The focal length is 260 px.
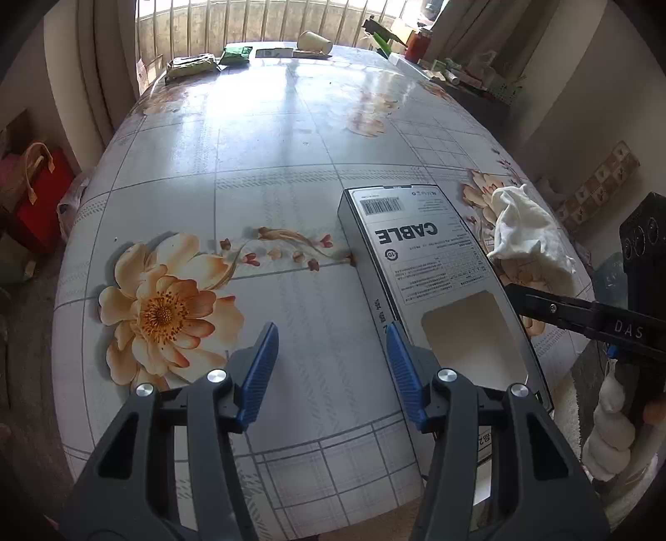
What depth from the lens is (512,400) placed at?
0.06 metres

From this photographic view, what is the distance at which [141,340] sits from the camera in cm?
10.8

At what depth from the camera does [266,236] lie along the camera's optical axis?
0.16 metres

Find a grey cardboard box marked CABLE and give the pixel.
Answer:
(433, 266)

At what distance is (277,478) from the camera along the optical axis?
9.2cm

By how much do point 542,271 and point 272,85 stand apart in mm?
412

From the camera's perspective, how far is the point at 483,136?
1.142 ft

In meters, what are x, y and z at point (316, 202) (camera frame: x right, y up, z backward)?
(-0.014, 0.046, -0.186)

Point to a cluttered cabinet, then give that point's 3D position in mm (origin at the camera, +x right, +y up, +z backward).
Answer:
[470,79], at (617, 842, -810)

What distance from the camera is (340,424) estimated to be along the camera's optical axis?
11.4cm

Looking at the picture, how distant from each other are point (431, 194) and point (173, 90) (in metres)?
0.37

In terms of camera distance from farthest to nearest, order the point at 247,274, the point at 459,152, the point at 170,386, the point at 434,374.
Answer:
the point at 459,152
the point at 247,274
the point at 170,386
the point at 434,374

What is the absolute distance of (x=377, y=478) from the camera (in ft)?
0.33

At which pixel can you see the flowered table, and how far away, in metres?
(291, 166), 0.201 metres

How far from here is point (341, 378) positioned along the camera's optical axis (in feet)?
0.42

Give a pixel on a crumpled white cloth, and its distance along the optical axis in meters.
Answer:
(529, 232), 0.213 meters

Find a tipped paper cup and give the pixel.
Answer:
(314, 40)

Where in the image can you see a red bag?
(37, 199)

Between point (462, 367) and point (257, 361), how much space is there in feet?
0.34

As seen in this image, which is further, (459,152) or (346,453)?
(459,152)

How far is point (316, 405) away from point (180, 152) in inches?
9.02

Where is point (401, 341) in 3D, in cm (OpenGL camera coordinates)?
(2.8, -3.2, -10.1)

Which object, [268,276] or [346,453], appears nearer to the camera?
[346,453]
